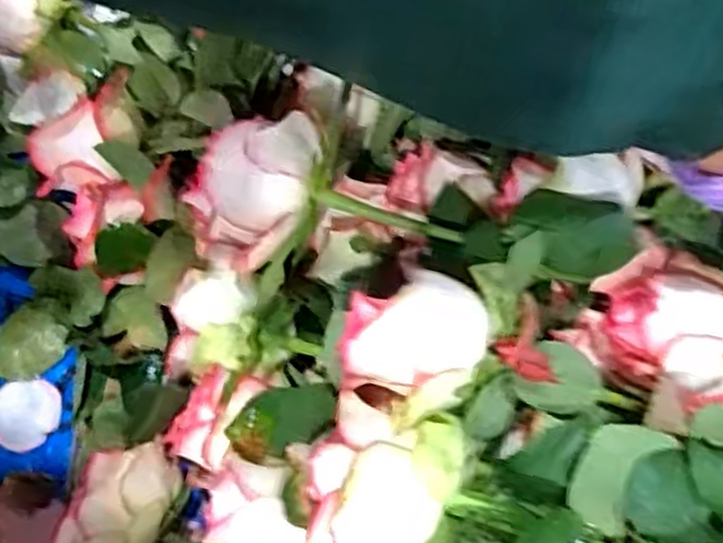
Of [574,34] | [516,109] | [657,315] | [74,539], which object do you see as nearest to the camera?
[574,34]

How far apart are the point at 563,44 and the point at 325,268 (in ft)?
0.608

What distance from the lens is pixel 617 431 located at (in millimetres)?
281

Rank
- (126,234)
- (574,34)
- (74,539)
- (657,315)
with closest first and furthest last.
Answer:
(574,34) → (657,315) → (74,539) → (126,234)

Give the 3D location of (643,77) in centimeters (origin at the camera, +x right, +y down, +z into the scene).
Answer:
(6.5, -4.5, 18.7)

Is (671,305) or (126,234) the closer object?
(671,305)

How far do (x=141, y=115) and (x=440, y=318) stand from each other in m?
0.209

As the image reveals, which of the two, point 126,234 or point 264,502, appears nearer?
point 264,502

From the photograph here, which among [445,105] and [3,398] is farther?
[3,398]

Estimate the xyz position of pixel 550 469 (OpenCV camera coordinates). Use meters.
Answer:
(0.068, 0.071, 0.285)

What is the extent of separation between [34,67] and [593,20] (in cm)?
34.1

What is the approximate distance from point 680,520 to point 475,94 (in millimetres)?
168

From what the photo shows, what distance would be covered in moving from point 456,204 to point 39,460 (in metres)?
0.240

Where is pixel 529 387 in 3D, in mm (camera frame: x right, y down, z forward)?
(63, 43, 299)

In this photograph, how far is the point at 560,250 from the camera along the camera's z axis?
29.9 cm

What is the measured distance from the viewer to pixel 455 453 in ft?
0.887

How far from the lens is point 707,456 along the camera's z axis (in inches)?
10.86

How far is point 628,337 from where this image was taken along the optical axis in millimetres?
295

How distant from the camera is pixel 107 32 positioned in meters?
0.429

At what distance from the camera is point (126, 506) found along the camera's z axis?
1.092 feet

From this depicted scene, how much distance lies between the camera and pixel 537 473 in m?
0.286

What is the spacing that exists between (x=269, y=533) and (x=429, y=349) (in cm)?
9.5

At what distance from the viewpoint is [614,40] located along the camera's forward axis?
184 mm
